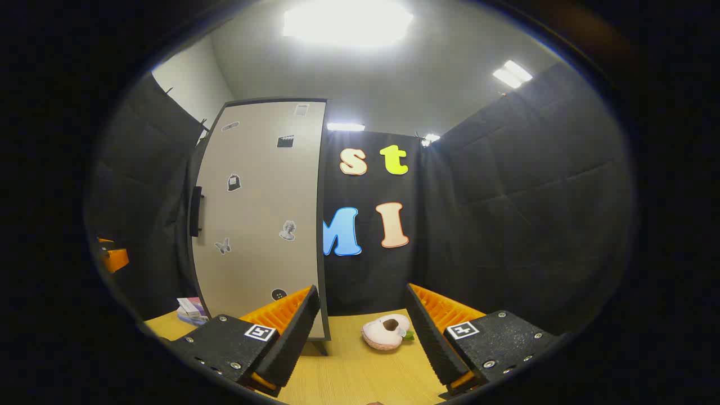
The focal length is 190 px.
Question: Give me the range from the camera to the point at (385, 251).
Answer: 1155 mm.

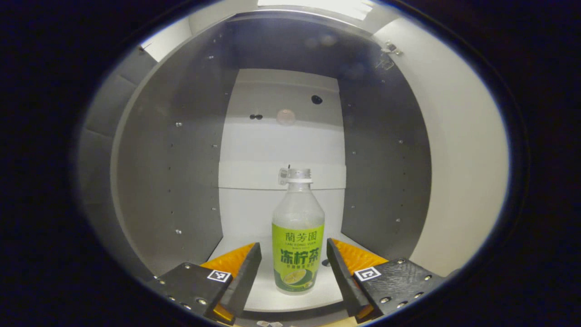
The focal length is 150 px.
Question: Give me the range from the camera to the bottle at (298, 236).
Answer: 133 mm.

